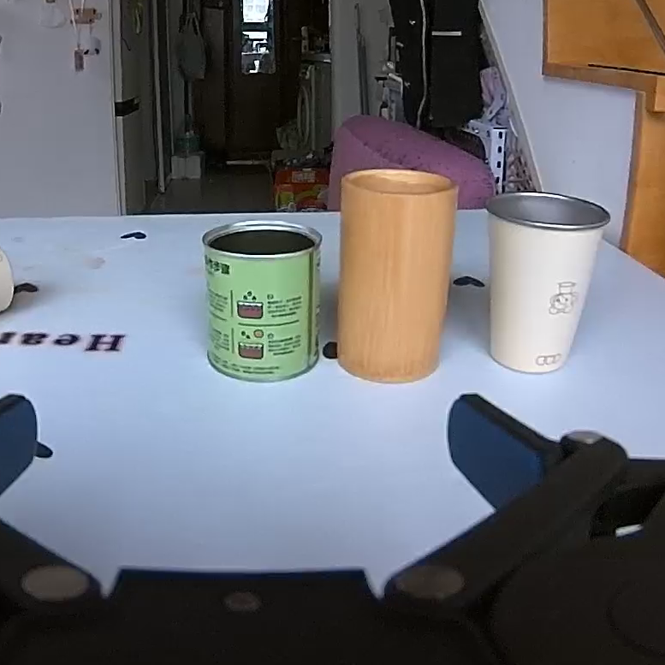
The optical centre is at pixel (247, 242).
Hey, could you tell me where the wooden tumbler sits relative to the gripper camera? Give me x, y, z in centimetres, with the axes defined as x right, y down, z forward.
(7.8, -1.4, 32.7)

